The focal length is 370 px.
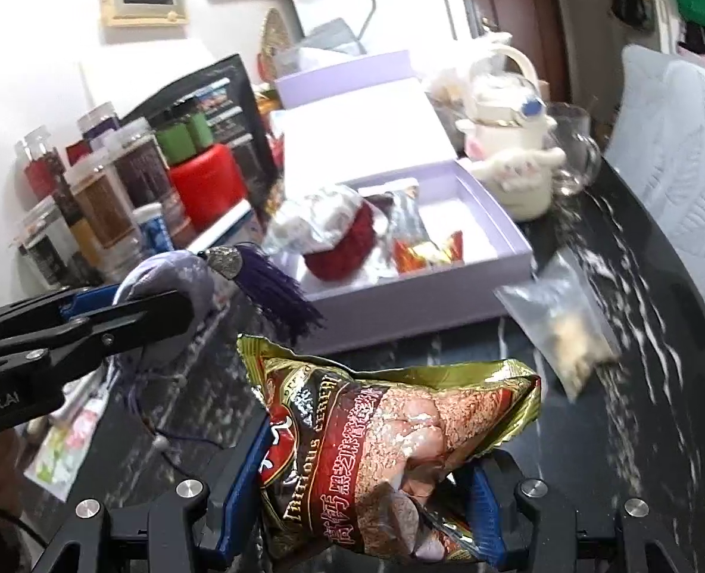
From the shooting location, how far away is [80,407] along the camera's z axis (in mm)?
332

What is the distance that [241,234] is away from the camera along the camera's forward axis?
0.431m

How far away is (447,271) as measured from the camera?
10.45 inches

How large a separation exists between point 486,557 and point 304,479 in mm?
48

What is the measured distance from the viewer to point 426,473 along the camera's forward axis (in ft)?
0.246

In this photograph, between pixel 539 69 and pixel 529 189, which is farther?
pixel 539 69

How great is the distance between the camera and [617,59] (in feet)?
5.948

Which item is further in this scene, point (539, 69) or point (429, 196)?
point (539, 69)

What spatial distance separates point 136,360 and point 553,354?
0.250 metres

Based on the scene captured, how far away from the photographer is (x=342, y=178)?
1.480 feet

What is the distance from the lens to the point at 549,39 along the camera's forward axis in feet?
8.860

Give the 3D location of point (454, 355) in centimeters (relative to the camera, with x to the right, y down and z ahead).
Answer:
(7.9, 5.3, 27.1)

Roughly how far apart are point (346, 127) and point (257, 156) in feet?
0.491

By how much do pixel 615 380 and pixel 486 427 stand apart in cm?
20.2

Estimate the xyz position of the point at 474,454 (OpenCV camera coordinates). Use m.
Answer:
(0.031, 0.042, 0.082)

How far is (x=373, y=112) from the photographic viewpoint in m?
0.507

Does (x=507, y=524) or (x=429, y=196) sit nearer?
(x=507, y=524)
